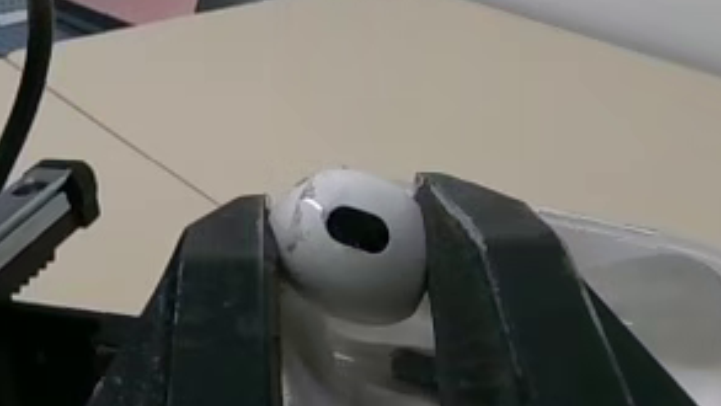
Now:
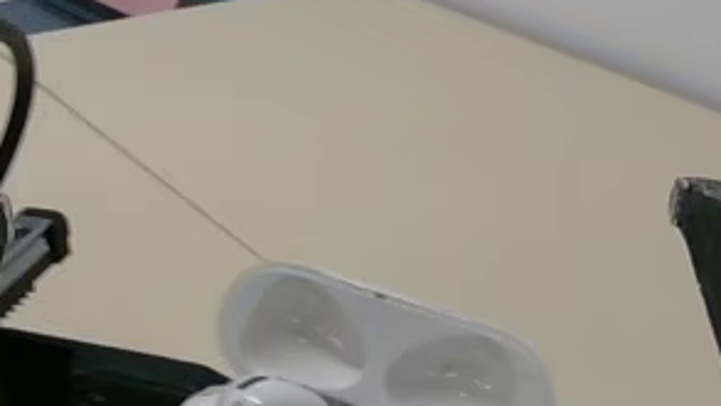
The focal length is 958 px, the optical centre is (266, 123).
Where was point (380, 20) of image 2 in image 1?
[406, 15]
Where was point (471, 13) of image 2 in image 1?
[500, 5]
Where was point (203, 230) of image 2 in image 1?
hidden
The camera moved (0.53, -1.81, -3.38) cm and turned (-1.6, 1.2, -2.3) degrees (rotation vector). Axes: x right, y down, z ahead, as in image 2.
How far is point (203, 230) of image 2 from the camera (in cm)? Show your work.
In image 1: hidden, so can't triangulate
Estimated depth ≈ 50.7 cm
